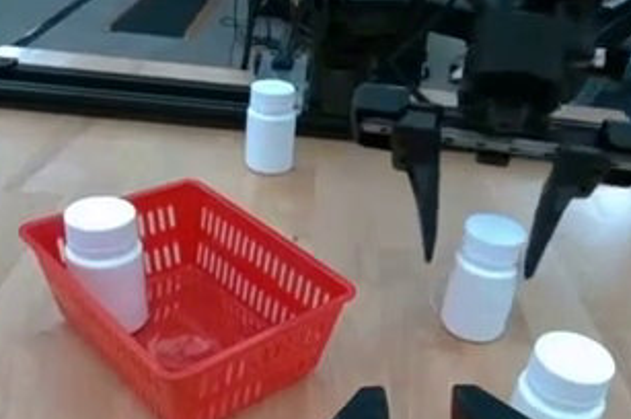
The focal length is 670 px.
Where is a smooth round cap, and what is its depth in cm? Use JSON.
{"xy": [97, 218], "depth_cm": 34.3}
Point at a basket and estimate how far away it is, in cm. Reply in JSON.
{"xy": [249, 300], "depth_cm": 40.3}
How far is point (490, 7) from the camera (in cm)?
35.3
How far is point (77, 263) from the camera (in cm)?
34.4
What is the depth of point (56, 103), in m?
0.625
